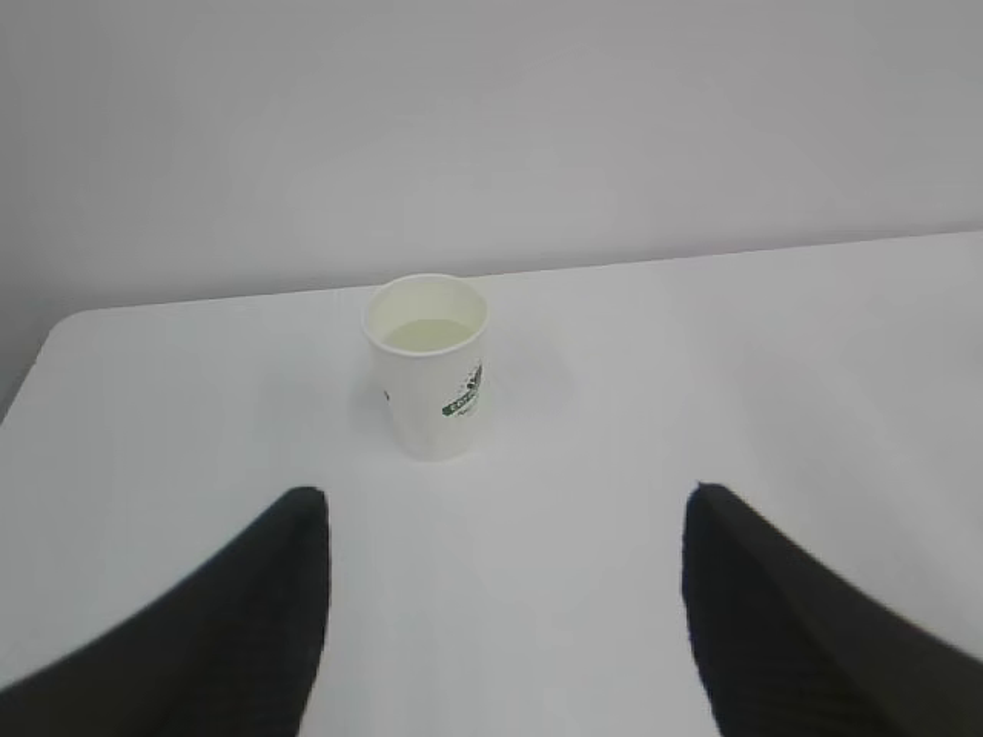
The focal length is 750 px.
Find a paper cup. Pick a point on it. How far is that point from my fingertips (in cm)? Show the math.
Where the fingertips would meet: pixel (505, 542), depth ≈ 12.0 cm
Paper cup: pixel (424, 321), depth ≈ 52.9 cm
Forward = object depth − fingertip depth = 52.9 − 12.0 = 40.9 cm
Right of the fingertips ≈ -4.9 cm
Down from the fingertips ≈ -4.7 cm
Total distance = √(forward² + right² + down²) = √(40.9² + (-4.9)² + (-4.7)²) = 41.5 cm
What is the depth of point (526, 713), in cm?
39.7
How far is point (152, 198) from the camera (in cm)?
64.8
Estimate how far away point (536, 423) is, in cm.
56.3
